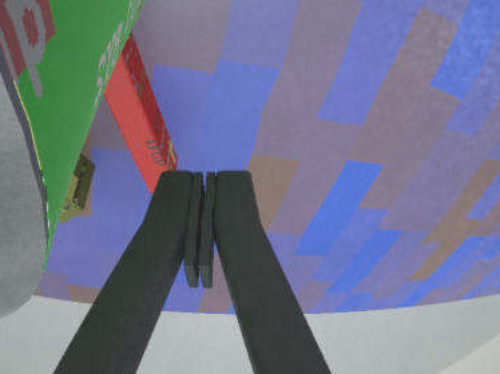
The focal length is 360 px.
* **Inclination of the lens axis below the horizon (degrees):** 45
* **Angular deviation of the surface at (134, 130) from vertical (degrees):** 90
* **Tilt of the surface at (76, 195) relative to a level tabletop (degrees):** 89
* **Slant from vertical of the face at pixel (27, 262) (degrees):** 45
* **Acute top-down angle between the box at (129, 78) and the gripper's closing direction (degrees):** 80
